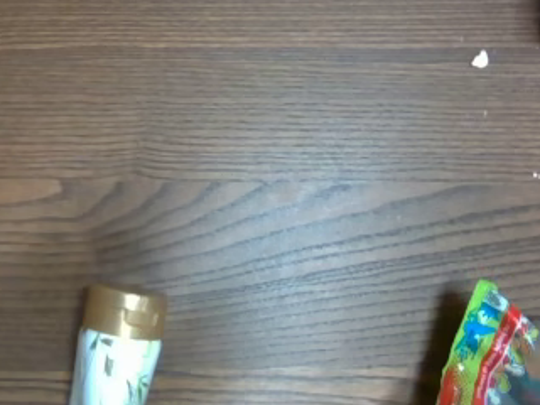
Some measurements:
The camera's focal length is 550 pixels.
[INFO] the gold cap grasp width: 1.1 inches
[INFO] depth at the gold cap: 12.0 inches
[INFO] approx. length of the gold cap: 1.8 inches
